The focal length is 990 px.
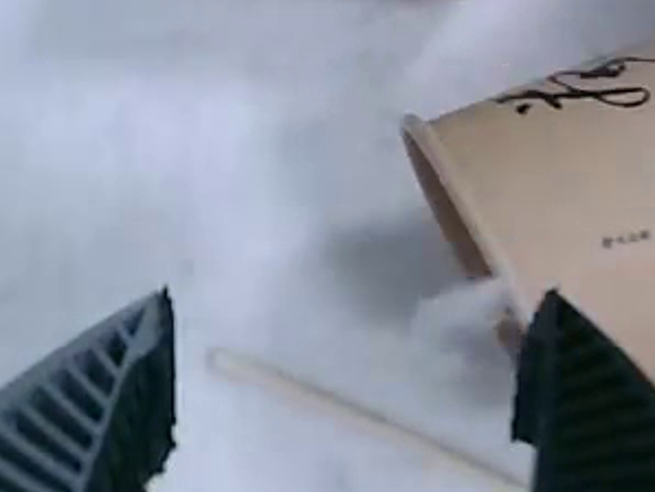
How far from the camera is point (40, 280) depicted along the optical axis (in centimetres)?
24.1

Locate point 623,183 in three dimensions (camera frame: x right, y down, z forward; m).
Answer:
(0.046, -0.010, 0.163)

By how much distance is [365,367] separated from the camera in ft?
0.746

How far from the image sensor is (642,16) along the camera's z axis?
0.766 feet

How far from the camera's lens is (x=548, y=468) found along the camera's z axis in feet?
0.327

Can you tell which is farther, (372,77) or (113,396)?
(372,77)

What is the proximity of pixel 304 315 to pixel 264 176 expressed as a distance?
3.4 centimetres

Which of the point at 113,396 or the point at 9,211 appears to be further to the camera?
the point at 9,211

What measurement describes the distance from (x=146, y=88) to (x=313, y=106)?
0.143 ft

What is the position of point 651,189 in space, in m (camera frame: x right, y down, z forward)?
(0.051, -0.009, 0.162)

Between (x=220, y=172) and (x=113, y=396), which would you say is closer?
(x=113, y=396)

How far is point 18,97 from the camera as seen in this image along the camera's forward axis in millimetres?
252

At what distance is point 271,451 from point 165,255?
5.1 cm

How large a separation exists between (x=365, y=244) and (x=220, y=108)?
5.0 centimetres

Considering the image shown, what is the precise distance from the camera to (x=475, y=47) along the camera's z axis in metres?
0.238

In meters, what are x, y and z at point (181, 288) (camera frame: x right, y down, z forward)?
(-0.035, 0.010, 0.236)

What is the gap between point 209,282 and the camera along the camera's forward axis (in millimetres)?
235

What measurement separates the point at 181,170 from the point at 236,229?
0.82 inches

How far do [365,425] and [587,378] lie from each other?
116 millimetres

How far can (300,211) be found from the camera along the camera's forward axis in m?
0.235

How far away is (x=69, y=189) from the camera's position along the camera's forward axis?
24.5cm
